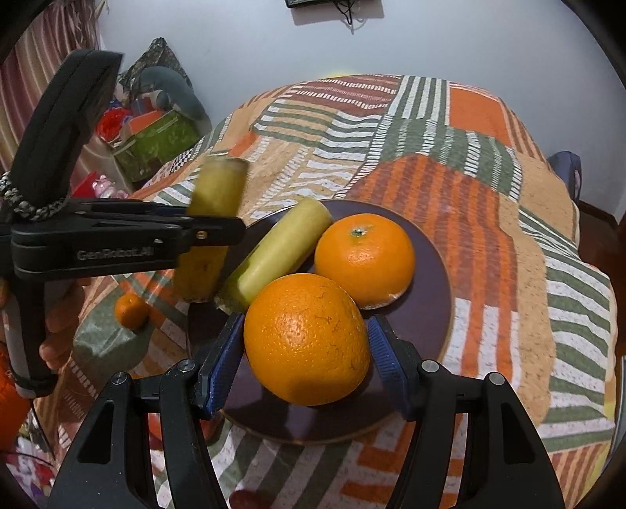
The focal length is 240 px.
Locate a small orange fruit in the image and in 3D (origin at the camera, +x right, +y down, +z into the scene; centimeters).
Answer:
(132,310), at (-17.0, 5.0, 18.9)

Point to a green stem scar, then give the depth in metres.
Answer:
(358, 231), 0.140 metres

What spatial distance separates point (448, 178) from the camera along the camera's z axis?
0.23m

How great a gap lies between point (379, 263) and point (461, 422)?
109 mm

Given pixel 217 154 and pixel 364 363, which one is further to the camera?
pixel 217 154

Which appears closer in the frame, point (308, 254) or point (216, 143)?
point (308, 254)

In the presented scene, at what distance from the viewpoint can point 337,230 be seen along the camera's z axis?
0.15 metres

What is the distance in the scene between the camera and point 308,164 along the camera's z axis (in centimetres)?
31.4

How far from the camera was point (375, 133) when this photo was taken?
0.30 metres

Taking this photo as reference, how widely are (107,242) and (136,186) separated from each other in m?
1.70

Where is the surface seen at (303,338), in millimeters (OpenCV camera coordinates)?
(-1, 32, 93)

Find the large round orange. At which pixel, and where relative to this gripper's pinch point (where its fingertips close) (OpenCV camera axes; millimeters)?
(307,339), offset (-1, -5, -36)

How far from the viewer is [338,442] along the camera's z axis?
105 millimetres

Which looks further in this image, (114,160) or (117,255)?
(114,160)

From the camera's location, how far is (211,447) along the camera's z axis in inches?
4.45

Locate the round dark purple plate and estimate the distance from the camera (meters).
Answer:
[427, 305], 0.134 meters

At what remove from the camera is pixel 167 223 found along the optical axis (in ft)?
0.33

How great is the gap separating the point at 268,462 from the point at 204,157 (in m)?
0.47

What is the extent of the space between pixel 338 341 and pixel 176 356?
0.14 meters

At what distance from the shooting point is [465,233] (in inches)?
6.92

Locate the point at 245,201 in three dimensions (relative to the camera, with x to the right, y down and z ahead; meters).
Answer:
(-0.074, -0.071, 0.284)
